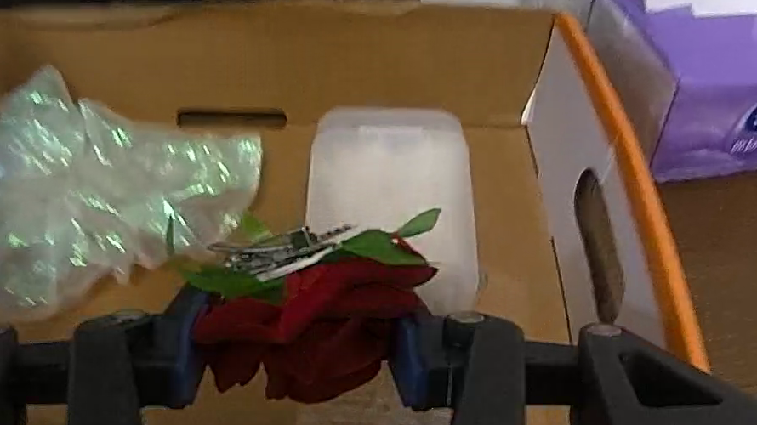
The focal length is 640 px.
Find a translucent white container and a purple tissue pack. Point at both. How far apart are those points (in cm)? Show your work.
Translucent white container: at (388, 189), depth ≈ 23.4 cm
Purple tissue pack: at (749, 104), depth ≈ 24.5 cm
Gap across the image ≈ 18.5 cm
Depth gap = 24.5 - 23.4 = 1.1 cm
Distance = sqrt(gap across the image^2 + depth gap^2) = sqrt(18.5^2 + 1.1^2) = 18.5 cm
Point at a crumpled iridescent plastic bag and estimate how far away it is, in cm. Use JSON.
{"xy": [77, 198], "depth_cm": 24.1}
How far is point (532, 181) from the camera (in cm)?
28.7
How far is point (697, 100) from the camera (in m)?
0.24
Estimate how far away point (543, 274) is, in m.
0.25
